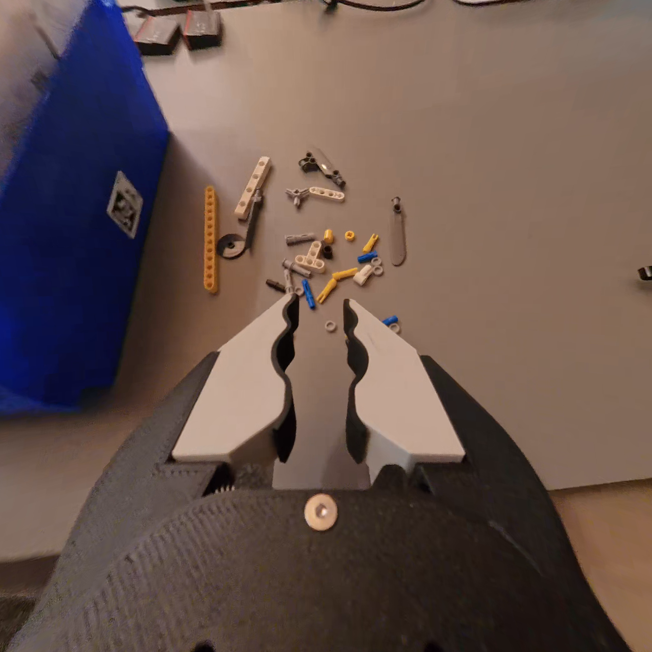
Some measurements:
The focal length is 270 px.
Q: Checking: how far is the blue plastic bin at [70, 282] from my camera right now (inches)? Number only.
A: 6.2
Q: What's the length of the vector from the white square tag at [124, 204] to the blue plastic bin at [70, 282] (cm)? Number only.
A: 8.4
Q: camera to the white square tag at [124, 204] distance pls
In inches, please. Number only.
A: 8.2
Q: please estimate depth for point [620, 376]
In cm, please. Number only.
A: 18.1
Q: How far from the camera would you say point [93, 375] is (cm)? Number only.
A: 17.4
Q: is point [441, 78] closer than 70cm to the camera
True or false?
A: true
